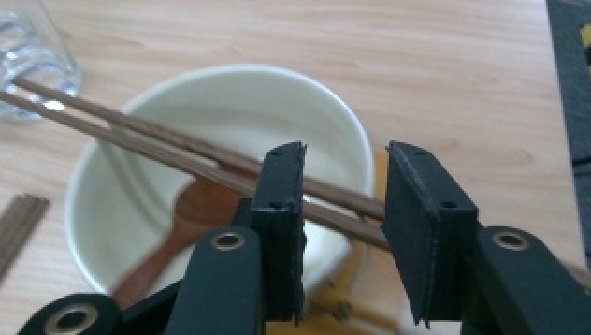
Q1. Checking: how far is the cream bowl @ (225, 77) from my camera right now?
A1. 19.8 cm.

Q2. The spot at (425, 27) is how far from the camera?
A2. 31.1 cm.

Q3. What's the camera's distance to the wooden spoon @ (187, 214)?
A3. 17.5 cm.

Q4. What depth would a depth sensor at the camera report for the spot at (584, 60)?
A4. 110.2 cm.

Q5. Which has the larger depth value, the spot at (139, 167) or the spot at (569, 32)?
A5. The spot at (569, 32).

